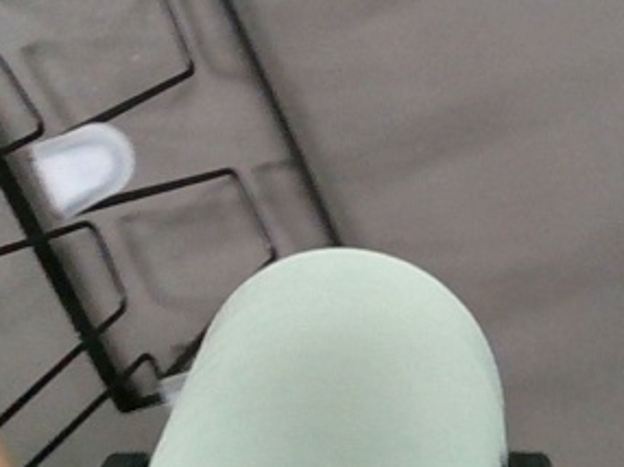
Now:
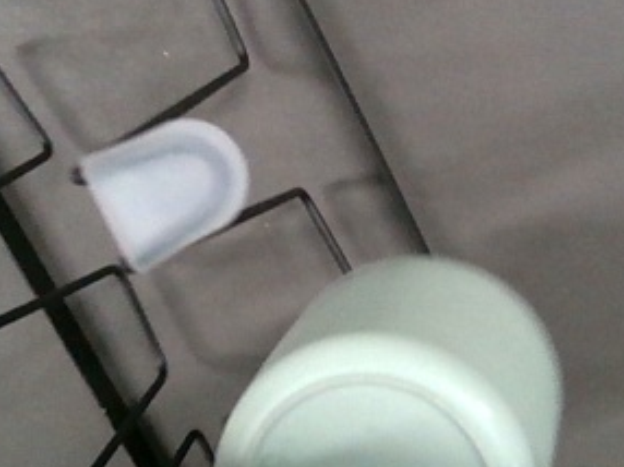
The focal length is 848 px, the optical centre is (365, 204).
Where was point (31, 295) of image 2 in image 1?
[23, 236]
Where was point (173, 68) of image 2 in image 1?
[139, 70]
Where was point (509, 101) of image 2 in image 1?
[398, 108]
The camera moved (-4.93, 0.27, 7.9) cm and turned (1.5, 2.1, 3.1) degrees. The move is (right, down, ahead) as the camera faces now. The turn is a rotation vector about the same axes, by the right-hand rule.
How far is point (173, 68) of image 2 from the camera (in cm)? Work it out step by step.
Match in image 1: (139, 70)
Lens distortion: small
With the camera's turn undone = (139, 70) rotated by (-1.5, -2.1, -3.1) degrees = (100, 105)
Shift in x = 100 - 173 = -73 px
Pixels from centre = 100 - 365 = -265 px
Depth = (focal length * move right - pixels from centre * move ahead) / shift = (848 * (-4.93) - (-265) * 7.9) / (-73) = (-4180.64 - (-2093.5)) / (-73) = -2087.14 / (-73) = 28.6 cm
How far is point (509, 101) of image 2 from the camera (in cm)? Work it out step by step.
Match in image 1: (398, 108)
Lens distortion: small
With the camera's turn undone = (398, 108) rotated by (-1.5, -2.1, -3.1) degrees = (362, 130)
Shift in x = 362 - 509 = -147 px
Pixels from centre = 362 - 365 = -3 px
Depth = (focal length * move right - pixels from centre * move ahead) / shift = (848 * (-4.93) - (-3) * 7.9) / (-147) = (-4180.64 - (-23.7)) / (-147) = -4156.94 / (-147) = 28.3 cm
